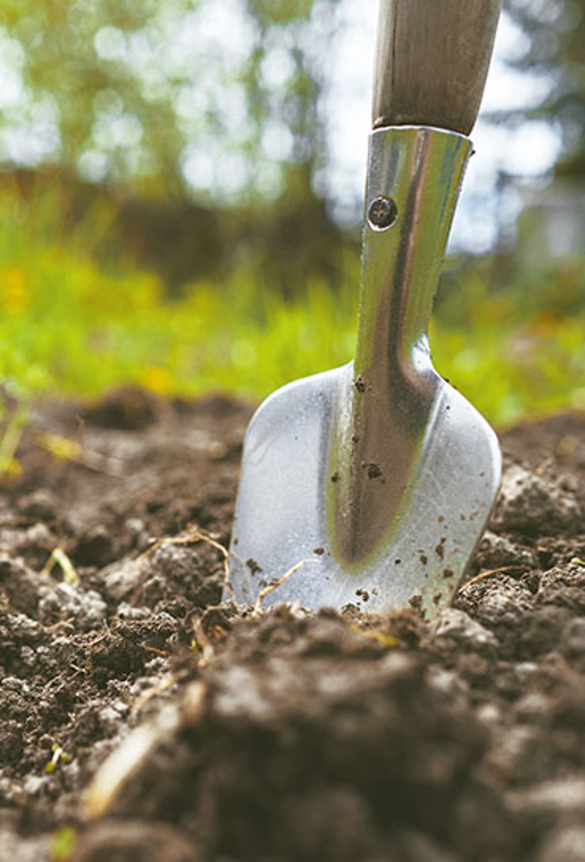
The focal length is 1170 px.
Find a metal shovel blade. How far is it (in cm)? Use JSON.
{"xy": [373, 427], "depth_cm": 35.5}
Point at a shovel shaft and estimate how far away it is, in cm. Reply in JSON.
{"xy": [393, 333], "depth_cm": 35.3}
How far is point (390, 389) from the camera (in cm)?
35.4
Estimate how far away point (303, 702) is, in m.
0.248
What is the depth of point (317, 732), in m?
0.245
